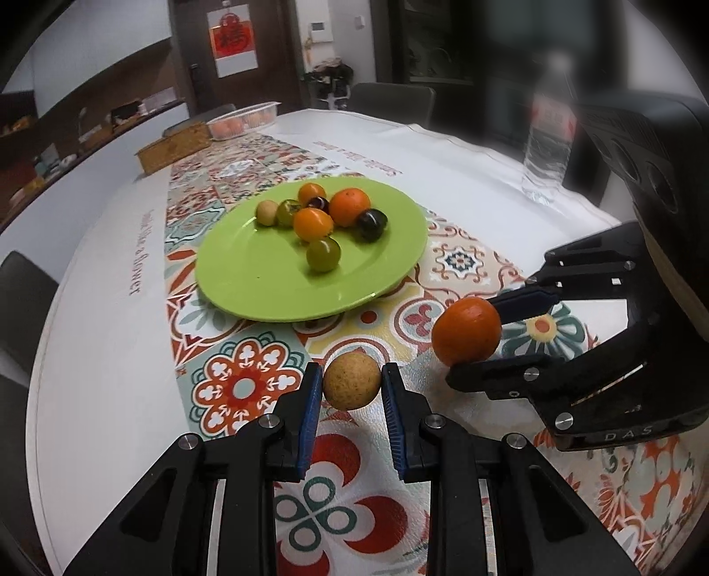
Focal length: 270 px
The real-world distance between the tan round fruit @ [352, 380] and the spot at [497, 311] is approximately 8.3 cm.
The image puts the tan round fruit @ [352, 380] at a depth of 11.1 cm.
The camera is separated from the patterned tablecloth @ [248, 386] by 16.4 cm.
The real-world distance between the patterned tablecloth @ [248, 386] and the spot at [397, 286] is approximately 13.1 cm.
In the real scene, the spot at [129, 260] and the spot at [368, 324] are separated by 35.6 cm, point to point.
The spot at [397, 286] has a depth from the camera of 21.0 cm.
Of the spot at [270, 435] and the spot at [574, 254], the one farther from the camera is the spot at [574, 254].
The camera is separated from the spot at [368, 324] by 18.9 cm.
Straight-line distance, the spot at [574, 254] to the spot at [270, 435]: 17.6 cm.
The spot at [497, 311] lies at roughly 12.9 cm from the camera.
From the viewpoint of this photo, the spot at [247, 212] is 28.1 cm away.
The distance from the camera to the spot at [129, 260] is 29.3 cm.
